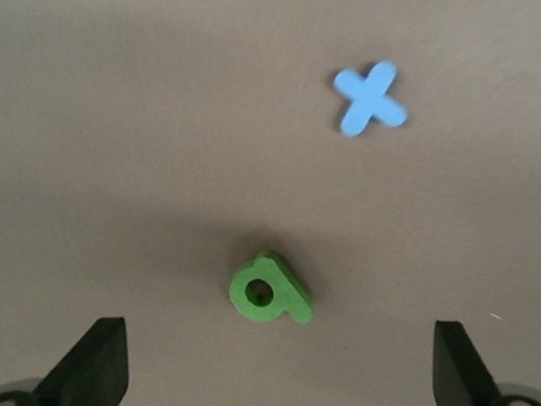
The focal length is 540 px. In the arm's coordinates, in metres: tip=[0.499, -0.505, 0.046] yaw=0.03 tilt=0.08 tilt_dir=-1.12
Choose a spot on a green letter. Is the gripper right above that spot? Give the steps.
Green letter: pixel (268, 292)
Going straight down, the gripper lands at: (283, 293)
Error right in the image ≈ -0.007 m
Error up in the image ≈ -0.003 m
Image right, in the arm's axes = (cos(yaw), sin(yaw)) = (cos(0.03), sin(0.03)) = (1.000, 0.030)
Image up, in the arm's axes = (-sin(yaw), cos(yaw)) = (-0.030, 1.000)
Move = error right * image right + error up * image up = -0.007 * (1.000, 0.030) + (-0.003) * (-0.030, 1.000) = (-0.007, -0.003) m
Target = tip + move = (0.499, -0.505) + (-0.007, -0.003) = (0.492, -0.508) m
Distance to move = sqrt((-0.007)^2 + (-0.003)^2) = 0.008 m
Lined up (within 0.02 m)? 0.008 < 0.02, so yes
